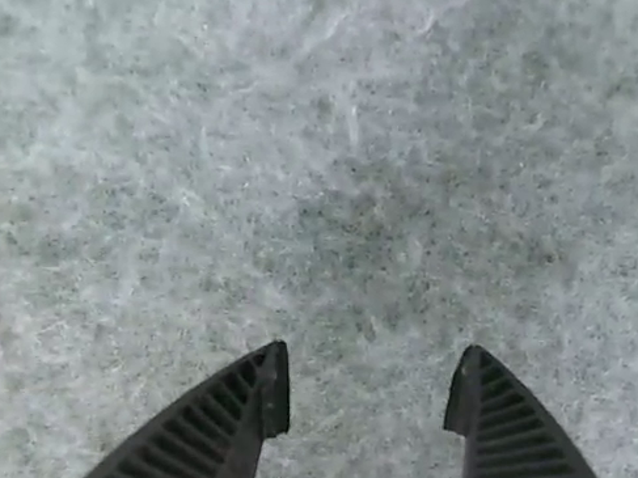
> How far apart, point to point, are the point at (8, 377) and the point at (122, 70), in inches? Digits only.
3.5
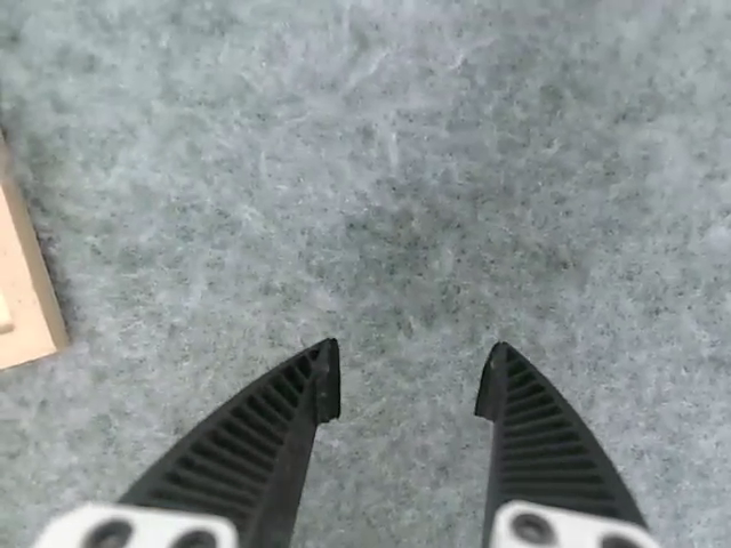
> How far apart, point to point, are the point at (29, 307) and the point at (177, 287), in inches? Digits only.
1.6
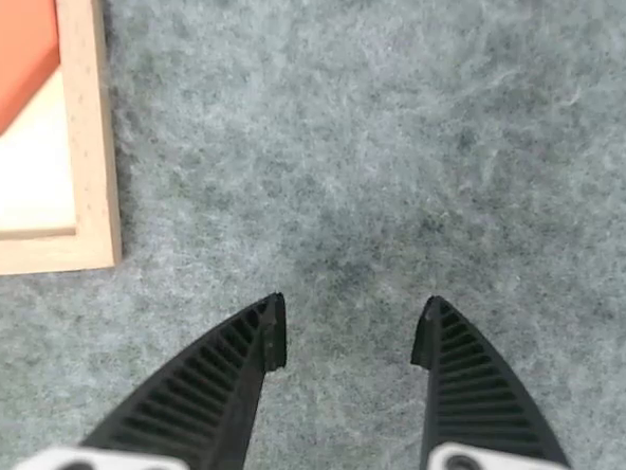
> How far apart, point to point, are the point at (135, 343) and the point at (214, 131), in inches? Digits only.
2.7
